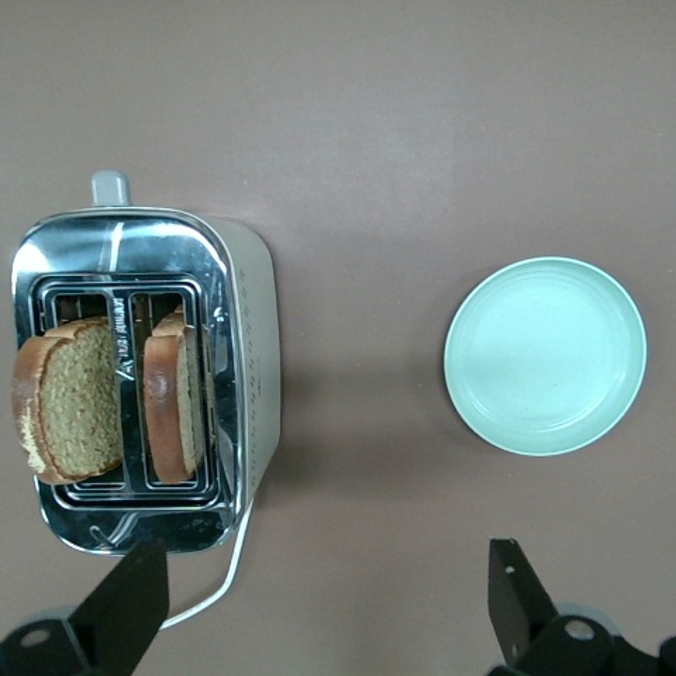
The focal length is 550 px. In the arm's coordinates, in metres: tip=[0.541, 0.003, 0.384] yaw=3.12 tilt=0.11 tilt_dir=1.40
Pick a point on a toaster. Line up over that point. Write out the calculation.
Toaster: at (127, 264)
Going straight down, the gripper lands at: (361, 330)
Error right in the image ≈ -0.147 m
Error up in the image ≈ 0.079 m
Image right, in the arm's axes = (cos(yaw), sin(yaw)) = (cos(3.12), sin(3.12)) = (-1.000, 0.022)
Image up, in the arm's axes = (-sin(yaw), cos(yaw)) = (-0.022, -1.000)
Move = error right × image right + error up × image up = -0.147 × (-1.000, 0.022) + 0.079 × (-0.022, -1.000) = (0.145, -0.082) m
Goal = tip + move = (0.541, 0.003) + (0.145, -0.082) = (0.686, -0.079) m
Length of the move = √(0.145² + (-0.082)²) = 0.167 m
Lined up before moving (within 0.02 m)? 0.167 ≥ 0.02, so no
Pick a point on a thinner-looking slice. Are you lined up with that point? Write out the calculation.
Thinner-looking slice: at (65, 380)
Going straight down, the gripper lands at: (361, 330)
Error right in the image ≈ -0.185 m
Error up in the image ≈ 0.006 m (as if seen from straight overhead; perspective puts the point's pixel below the landing spot)
Image right, in the arm's axes = (cos(yaw), sin(yaw)) = (cos(3.12), sin(3.12)) = (-1.000, 0.022)
Image up, in the arm's axes = (-sin(yaw), cos(yaw)) = (-0.022, -1.000)
Move = error right × image right + error up × image up = -0.185 × (-1.000, 0.022) + 0.006 × (-0.022, -1.000) = (0.185, -0.010) m
Goal = tip + move = (0.541, 0.003) + (0.185, -0.010) = (0.726, -0.007) m
Length of the move = √(0.185² + (-0.010)²) = 0.185 m
Lined up (within 0.02 m)? 0.185 ≥ 0.02, so no
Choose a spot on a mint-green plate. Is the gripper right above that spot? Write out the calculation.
Mint-green plate: at (547, 351)
Going straight down, the gripper lands at: (361, 330)
Error right in the image ≈ 0.188 m
Error up in the image ≈ -0.025 m
Image right, in the arm's axes = (cos(yaw), sin(yaw)) = (cos(3.12), sin(3.12)) = (-1.000, 0.022)
Image up, in the arm's axes = (-sin(yaw), cos(yaw)) = (-0.022, -1.000)
Move = error right × image right + error up × image up = 0.188 × (-1.000, 0.022) + (-0.025) × (-0.022, -1.000) = (-0.187, 0.029) m
Goal = tip + move = (0.541, 0.003) + (-0.187, 0.029) = (0.354, 0.032) m
Length of the move = √((-0.187)² + 0.029²) = 0.189 m
Lined up (within 0.02 m)? 0.189 ≥ 0.02, so no
